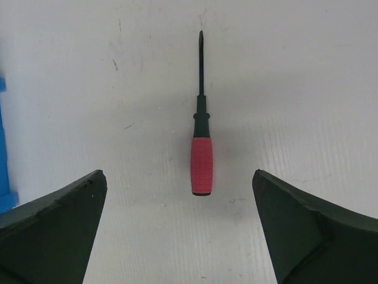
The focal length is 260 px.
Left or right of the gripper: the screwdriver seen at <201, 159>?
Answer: right
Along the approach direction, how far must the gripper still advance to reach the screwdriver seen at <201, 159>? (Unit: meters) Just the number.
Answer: 0.061
